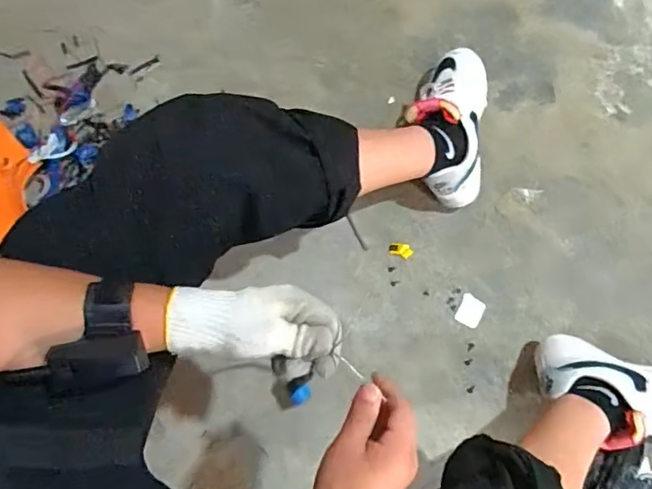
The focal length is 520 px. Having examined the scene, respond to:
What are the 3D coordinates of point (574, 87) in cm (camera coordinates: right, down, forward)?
(46.4, -29.3, 96.5)

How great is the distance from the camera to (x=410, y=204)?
0.90 meters

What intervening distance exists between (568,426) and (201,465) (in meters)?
0.53

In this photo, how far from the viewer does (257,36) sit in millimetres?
1102

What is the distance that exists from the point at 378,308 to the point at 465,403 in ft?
0.66

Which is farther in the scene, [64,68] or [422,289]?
[64,68]

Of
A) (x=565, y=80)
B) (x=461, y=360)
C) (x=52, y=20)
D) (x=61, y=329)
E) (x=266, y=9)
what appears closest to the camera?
(x=61, y=329)

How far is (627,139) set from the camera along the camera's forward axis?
3.065ft

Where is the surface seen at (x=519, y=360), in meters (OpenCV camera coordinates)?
(0.318, 0.191, 0.841)

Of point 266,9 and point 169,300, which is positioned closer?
point 169,300

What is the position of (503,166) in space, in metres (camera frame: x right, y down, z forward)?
(0.310, -0.136, 0.904)

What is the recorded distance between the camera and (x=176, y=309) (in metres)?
0.46

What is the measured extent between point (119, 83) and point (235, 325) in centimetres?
68.4

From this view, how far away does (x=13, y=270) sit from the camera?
1.474ft

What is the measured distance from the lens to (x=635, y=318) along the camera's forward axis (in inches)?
32.35

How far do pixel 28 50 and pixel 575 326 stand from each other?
3.525 feet

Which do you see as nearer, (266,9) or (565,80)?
(565,80)

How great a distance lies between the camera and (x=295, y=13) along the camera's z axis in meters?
1.09

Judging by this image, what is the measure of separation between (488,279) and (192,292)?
21.81 inches

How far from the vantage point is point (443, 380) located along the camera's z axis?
817 millimetres

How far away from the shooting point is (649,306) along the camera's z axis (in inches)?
32.38

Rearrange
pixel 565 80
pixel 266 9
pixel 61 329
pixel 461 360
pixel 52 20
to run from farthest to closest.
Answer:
1. pixel 52 20
2. pixel 266 9
3. pixel 565 80
4. pixel 461 360
5. pixel 61 329

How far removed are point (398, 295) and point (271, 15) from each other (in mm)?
647
